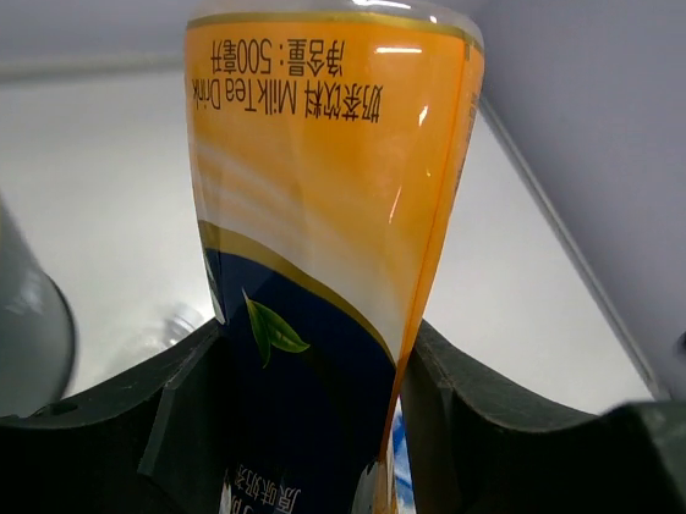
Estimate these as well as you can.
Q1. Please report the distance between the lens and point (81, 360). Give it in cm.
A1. 44.5

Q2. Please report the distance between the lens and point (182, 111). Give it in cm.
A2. 61.1

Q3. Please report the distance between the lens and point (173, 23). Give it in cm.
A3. 60.9

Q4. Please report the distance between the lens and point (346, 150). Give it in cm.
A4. 8.6

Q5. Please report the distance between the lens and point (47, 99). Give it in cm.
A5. 55.9

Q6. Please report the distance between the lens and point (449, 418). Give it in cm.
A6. 6.6

